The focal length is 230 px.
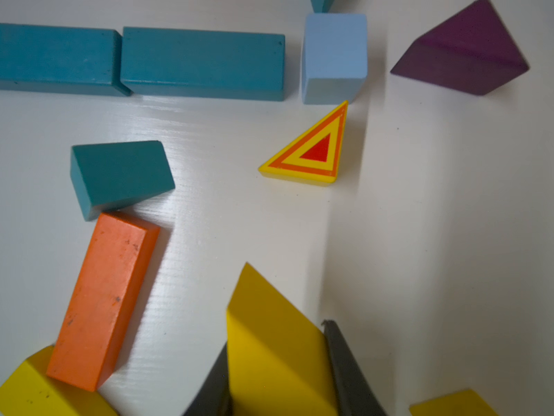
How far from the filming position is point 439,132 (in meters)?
0.14

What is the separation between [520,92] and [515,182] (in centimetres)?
5.2

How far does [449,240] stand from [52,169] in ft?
0.80

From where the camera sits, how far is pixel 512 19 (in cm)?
13.7

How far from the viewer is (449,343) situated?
0.14 metres

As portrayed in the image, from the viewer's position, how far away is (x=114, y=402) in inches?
5.82

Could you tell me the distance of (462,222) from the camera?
5.55 inches

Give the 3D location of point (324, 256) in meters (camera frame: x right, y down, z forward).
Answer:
(0.029, 0.027, 0.142)

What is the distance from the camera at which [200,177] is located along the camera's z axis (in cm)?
14.2

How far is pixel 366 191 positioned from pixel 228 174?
0.278 feet

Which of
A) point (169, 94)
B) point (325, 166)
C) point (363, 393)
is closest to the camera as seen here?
point (363, 393)

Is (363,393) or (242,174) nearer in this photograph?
(363,393)

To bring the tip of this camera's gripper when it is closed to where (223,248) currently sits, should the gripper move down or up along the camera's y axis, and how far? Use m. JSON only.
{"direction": "up", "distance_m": 0.026}

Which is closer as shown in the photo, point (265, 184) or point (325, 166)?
point (325, 166)

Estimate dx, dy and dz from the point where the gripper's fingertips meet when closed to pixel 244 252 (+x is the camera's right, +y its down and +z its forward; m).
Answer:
(-0.022, -0.024, 0.047)

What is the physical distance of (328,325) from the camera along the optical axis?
94 millimetres

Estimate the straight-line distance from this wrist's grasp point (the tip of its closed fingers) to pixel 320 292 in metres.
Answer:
0.05

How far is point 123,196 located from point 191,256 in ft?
0.16

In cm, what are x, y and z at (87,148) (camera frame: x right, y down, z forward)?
(-9.8, -2.9, 12.2)

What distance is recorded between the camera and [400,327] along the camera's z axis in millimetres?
143

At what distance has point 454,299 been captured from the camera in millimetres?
142

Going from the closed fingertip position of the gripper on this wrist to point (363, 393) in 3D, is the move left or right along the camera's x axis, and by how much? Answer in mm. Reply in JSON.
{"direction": "right", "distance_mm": 21}

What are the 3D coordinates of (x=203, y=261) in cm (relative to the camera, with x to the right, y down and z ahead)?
(-4.5, 3.0, 14.4)

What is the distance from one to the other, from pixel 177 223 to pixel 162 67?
83 mm

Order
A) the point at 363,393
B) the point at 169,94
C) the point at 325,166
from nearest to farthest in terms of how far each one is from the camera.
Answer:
the point at 363,393
the point at 325,166
the point at 169,94

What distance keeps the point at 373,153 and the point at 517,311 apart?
128 mm

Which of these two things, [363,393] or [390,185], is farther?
[390,185]
